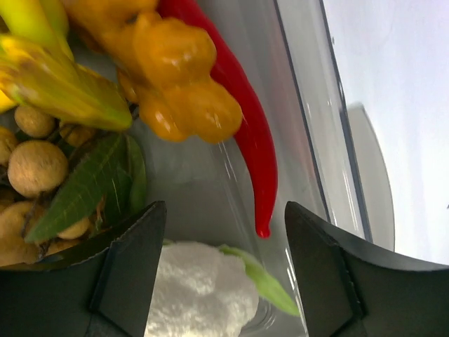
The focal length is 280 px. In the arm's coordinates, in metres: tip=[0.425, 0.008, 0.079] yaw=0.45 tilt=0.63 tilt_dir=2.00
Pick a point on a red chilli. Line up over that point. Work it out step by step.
Red chilli: pixel (249, 134)
Where the gripper would land: (223, 175)
Error right in the image ≈ 0.016 m
Error up in the image ≈ 0.036 m
Image right, in the arm's axes = (cos(yaw), sin(yaw)) = (cos(0.45), sin(0.45)) = (0.900, 0.435)
Image up, in the arm's axes = (-sin(yaw), cos(yaw)) = (-0.435, 0.900)
Move = error right × image right + error up × image up = 0.016 × (0.900, 0.435) + 0.036 × (-0.435, 0.900) = (-0.001, 0.039) m
New position = tip + move = (0.425, 0.008) + (-0.001, 0.039) = (0.424, 0.047) m
Length of the move = √((-0.001)² + 0.039²) = 0.039 m
Lined up before moving (within 0.02 m)? 0.039 ≥ 0.02, so no
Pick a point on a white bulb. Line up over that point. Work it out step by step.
White bulb: pixel (200, 295)
Where the gripper would land: (223, 175)
Error right in the image ≈ -0.014 m
Error up in the image ≈ -0.053 m
Image right, in the arm's axes = (cos(yaw), sin(yaw)) = (cos(0.45), sin(0.45)) = (0.900, 0.435)
Image up, in the arm's axes = (-sin(yaw), cos(yaw)) = (-0.435, 0.900)
Move = error right × image right + error up × image up = -0.014 × (0.900, 0.435) + (-0.053) × (-0.435, 0.900) = (0.010, -0.054) m
New position = tip + move = (0.425, 0.008) + (0.010, -0.054) = (0.435, -0.046) m
Length of the move = √(0.010² + (-0.054)²) = 0.055 m
Lined up before moving (within 0.02 m)? 0.055 ≥ 0.02, so no
